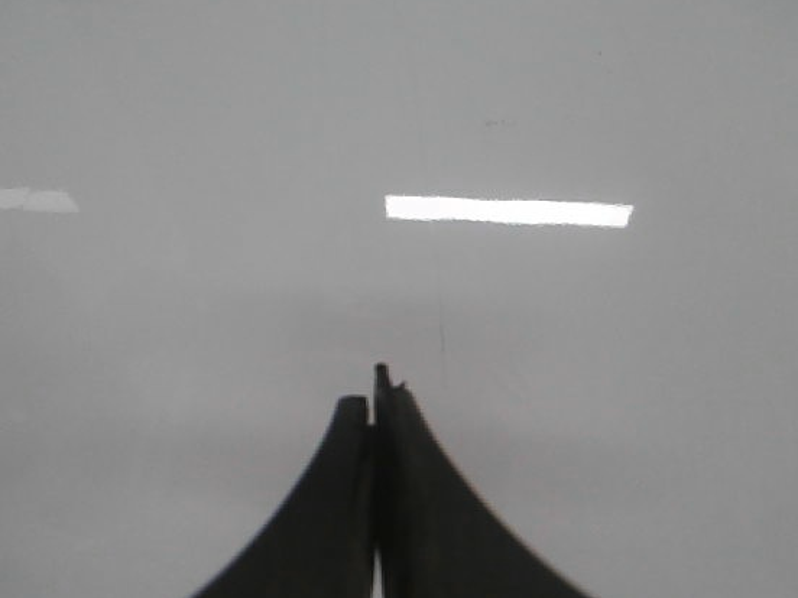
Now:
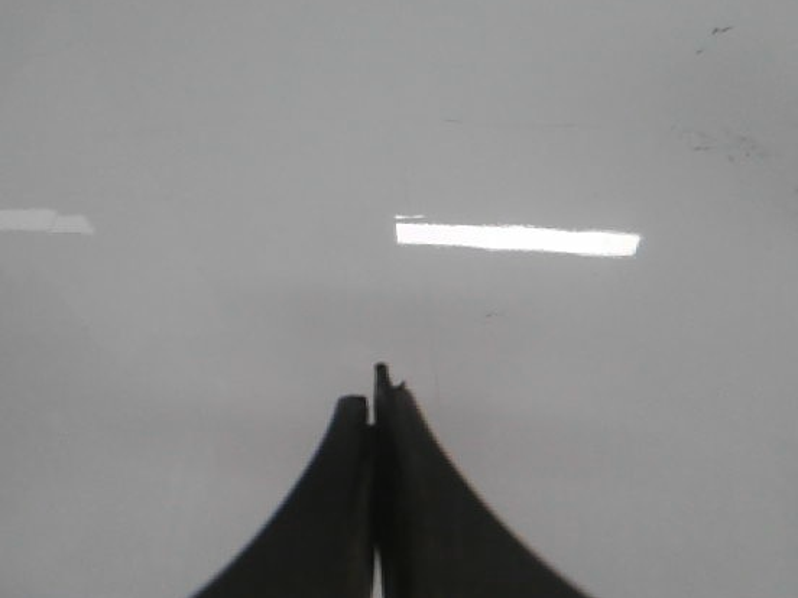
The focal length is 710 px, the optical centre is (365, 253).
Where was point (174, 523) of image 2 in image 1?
[132, 368]
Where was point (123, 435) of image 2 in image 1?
[73, 272]
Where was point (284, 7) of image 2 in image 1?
out of view
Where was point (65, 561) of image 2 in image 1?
[10, 415]
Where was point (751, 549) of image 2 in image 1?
[787, 373]
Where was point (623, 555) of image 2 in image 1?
[641, 384]
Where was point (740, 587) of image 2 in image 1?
[776, 416]
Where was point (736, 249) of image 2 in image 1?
[769, 34]
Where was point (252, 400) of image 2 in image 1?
[219, 228]
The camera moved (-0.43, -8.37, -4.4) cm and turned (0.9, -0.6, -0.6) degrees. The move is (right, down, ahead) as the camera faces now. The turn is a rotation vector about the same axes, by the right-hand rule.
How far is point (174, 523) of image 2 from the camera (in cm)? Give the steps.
Same point in image 1: (132, 368)
Lens distortion: small
Corrected for the turn = (132, 368) rotated by (-0.9, 0.6, 0.6) degrees = (138, 377)
Disparity in y = 377 - 523 = -146 px
Pixels from centre = 377 - 253 = 124 px
Depth = (focal length * move down - pixels from centre * move ahead) / disparity = (710 * (-8.37) - 124 * (-4.4)) / (-146) = (-5942.7 - (-545.6)) / (-146) = -5397.1 / (-146) = 37.0 cm
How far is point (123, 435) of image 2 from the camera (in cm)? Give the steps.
Same point in image 1: (73, 272)
Lens distortion: small
Corrected for the turn = (73, 272) rotated by (-0.9, 0.6, 0.6) degrees = (81, 280)
Disparity in y = 280 - 435 = -155 px
Pixels from centre = 280 - 253 = 27 px
Depth = (focal length * move down - pixels from centre * move ahead) / disparity = (710 * (-8.37) - 27 * (-4.4)) / (-155) = (-5942.7 - (-118.8)) / (-155) = -5823.9 / (-155) = 37.6 cm
